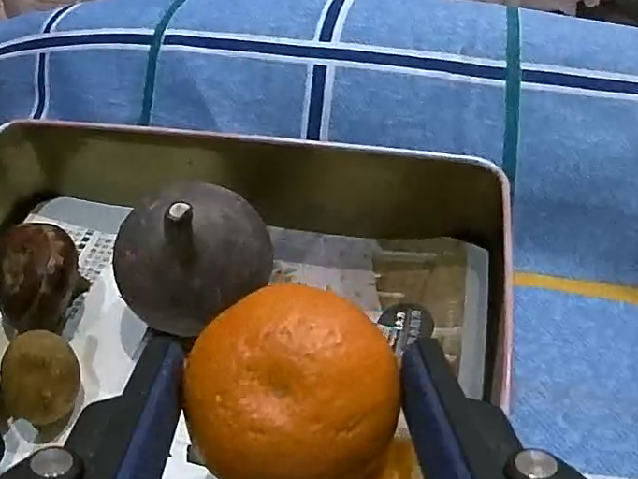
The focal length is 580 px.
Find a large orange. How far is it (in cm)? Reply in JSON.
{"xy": [289, 376], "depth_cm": 9.7}
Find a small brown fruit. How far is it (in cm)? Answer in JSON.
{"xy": [39, 368], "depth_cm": 15.8}
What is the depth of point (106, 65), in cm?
26.1
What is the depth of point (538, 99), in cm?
20.2
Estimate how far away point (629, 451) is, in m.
0.139
